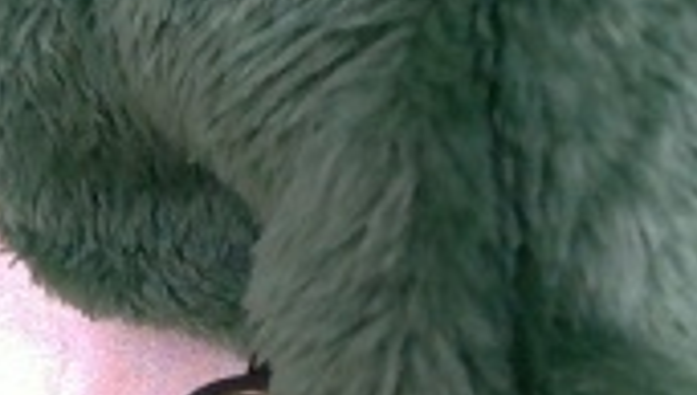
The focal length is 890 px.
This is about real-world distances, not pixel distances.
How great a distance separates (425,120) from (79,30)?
3.6 centimetres

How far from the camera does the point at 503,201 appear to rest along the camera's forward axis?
68mm

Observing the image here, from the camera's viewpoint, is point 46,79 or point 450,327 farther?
point 46,79

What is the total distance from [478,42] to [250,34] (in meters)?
0.020

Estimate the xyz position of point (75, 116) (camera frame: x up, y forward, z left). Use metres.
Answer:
(0.008, 0.090, 0.027)

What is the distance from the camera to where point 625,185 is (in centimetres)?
6.8

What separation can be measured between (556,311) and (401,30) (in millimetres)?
25

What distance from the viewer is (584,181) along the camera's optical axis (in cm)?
6.8

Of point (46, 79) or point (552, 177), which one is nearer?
point (552, 177)

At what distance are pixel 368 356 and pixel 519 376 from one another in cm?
1.2

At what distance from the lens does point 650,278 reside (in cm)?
6.8

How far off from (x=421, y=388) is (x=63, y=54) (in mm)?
47

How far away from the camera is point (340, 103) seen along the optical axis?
0.241 ft

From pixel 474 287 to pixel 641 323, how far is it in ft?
0.044

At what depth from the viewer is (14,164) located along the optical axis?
9.4 centimetres

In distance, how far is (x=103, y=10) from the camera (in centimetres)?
8.4

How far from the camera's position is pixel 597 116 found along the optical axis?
6.8cm

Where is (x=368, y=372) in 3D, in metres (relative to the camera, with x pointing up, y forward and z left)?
(-0.014, 0.070, -0.002)

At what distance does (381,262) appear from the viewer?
0.070 m

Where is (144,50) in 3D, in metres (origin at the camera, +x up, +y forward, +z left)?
(0.013, 0.082, 0.018)
